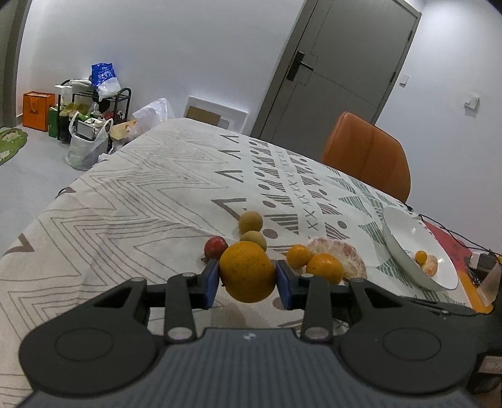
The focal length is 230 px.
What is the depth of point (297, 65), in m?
1.395
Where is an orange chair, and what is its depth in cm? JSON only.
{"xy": [367, 155], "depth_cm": 82.2}
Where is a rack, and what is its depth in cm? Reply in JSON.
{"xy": [127, 94], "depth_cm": 145.4}
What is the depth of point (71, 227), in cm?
16.5
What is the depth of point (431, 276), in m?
0.306
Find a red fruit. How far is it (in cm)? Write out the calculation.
Location: (215, 247)
Opposite edges: (204, 262), (222, 237)
Apparent span = √((222 - 204)² + (262 - 237)²) = 31 px
True span ≈ 2.8 cm
Distance = focal length · true span / apparent span = 230 · 2.8 / 31 = 20.8 cm
